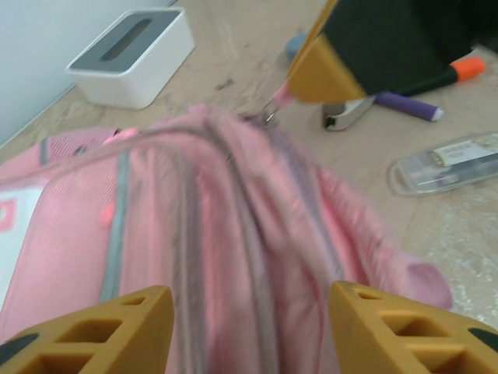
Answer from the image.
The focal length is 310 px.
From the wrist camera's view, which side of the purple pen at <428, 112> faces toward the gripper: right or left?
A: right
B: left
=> B
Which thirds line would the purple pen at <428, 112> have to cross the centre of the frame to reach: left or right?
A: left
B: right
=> A
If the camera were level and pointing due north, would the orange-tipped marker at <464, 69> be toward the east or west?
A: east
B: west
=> A
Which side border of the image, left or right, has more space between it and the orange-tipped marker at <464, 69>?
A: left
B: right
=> A
